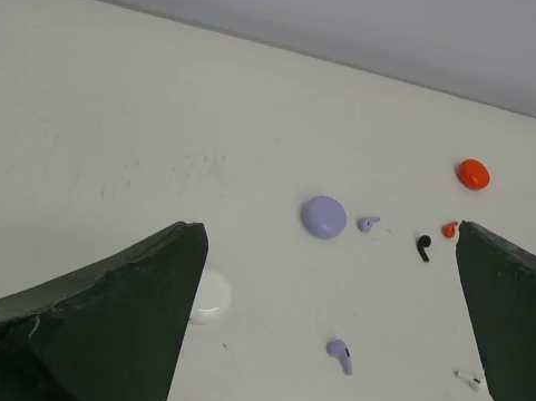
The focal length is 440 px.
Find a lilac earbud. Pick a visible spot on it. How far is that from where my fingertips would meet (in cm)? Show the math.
Where the fingertips would meet: at (327, 231), depth ≈ 14.9 cm
Lilac earbud: at (338, 349), depth ≈ 41.2 cm
Forward = object depth − fingertip depth = 41.2 − 14.9 = 26.3 cm
Right of the fingertips ≈ 1.1 cm
Down from the fingertips ≈ 14.4 cm
Total distance = √(forward² + right² + down²) = √(26.3² + 1.1² + 14.4²) = 30.0 cm
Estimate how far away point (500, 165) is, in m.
0.697
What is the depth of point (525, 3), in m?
0.643
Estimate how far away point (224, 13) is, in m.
0.611
